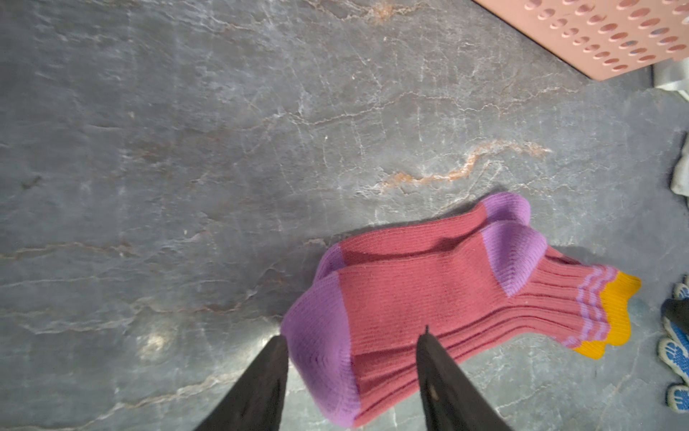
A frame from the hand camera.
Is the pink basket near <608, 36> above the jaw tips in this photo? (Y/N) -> Y
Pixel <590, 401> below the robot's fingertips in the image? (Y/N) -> Y
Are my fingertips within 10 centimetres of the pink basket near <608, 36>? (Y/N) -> N
